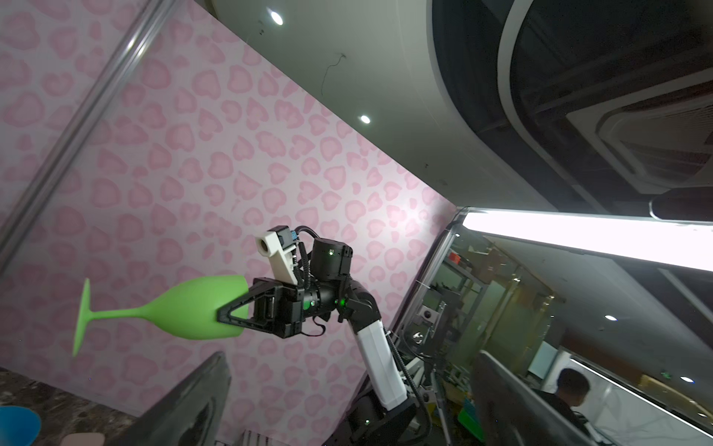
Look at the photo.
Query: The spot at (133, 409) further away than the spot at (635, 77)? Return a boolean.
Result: False
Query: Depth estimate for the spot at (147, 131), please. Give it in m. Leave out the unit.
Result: 0.642
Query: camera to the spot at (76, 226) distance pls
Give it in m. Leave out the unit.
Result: 0.623
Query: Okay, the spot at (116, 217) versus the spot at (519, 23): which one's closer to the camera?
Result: spot at (116, 217)
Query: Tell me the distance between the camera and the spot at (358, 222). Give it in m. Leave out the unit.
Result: 0.817
